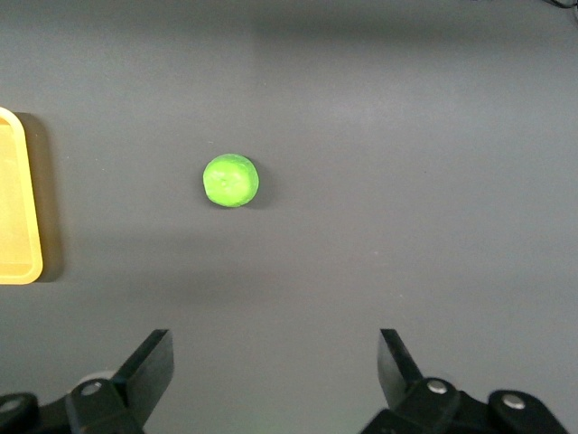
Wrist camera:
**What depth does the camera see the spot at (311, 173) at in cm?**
53.0 centimetres from the camera.

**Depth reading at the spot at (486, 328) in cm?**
The camera is 58.5 centimetres from the spot at (486, 328).

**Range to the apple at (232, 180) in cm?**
Close to 47.0 centimetres.

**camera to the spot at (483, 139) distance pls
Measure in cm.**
Around 52.1 centimetres.

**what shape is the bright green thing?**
it's roundish, like a slightly lumpy ball.

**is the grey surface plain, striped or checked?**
plain

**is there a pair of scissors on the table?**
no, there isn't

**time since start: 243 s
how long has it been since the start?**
it's been 243 seconds since the start.

